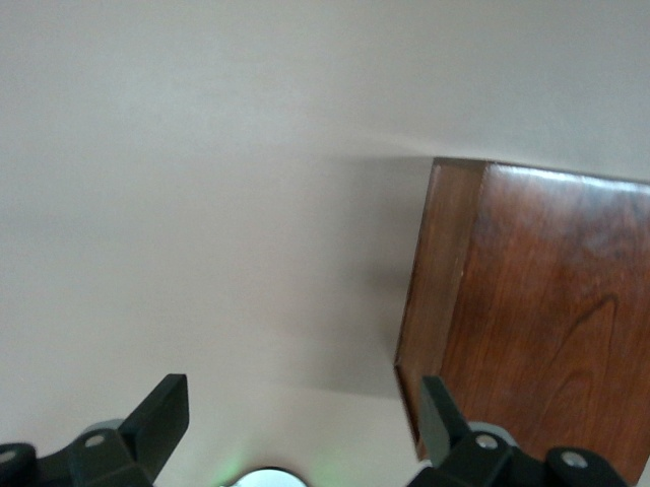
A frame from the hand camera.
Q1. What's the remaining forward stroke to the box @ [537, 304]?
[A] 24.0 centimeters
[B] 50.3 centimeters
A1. [A] 24.0 centimeters

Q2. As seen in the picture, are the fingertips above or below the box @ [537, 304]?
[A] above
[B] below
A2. [B] below

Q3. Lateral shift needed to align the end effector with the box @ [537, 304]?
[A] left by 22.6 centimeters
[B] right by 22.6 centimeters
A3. [B] right by 22.6 centimeters

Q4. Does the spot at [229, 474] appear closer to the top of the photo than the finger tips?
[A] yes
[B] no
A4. [B] no

